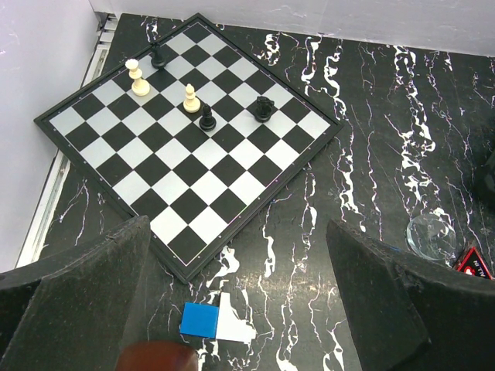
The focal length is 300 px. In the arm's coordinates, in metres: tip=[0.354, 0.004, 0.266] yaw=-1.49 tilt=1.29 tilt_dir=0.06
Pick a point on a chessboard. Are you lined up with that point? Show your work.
Chessboard: at (189, 139)
Spot straight below the gripper: (226, 284)
Gap right in the image ≈ -0.057 m
Gap up in the image ≈ 0.190 m
Image right, in the arm's axes = (cos(yaw), sin(yaw)) = (cos(-1.49), sin(-1.49)) = (0.081, -0.997)
Image up, in the arm's axes = (-sin(yaw), cos(yaw)) = (0.997, 0.081)
Move = gap right * image right + gap up * image up = -0.057 * (0.081, -0.997) + 0.190 * (0.997, 0.081) = (0.185, 0.072) m
New position = tip + move = (0.354, 0.004) + (0.185, 0.072) = (0.539, 0.076) m
Distance to move = sqrt(0.185^2 + 0.072^2) = 0.199 m
Lined up (within 0.02 m)? 0.199 >= 0.02, so no
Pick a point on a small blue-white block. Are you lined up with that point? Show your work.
Small blue-white block: at (213, 320)
Spot straight below the gripper: (226, 284)
Gap right in the image ≈ -0.013 m
Gap up in the image ≈ -0.042 m
Image right, in the arm's axes = (cos(yaw), sin(yaw)) = (cos(-1.49), sin(-1.49)) = (0.081, -0.997)
Image up, in the arm's axes = (-sin(yaw), cos(yaw)) = (0.997, 0.081)
Move = gap right * image right + gap up * image up = -0.013 * (0.081, -0.997) + (-0.042) * (0.997, 0.081) = (-0.043, 0.010) m
New position = tip + move = (0.354, 0.004) + (-0.043, 0.010) = (0.311, 0.014) m
Distance to move = sqrt((-0.043)^2 + 0.010^2) = 0.044 m
Lined up (within 0.02 m)? 0.044 >= 0.02, so no
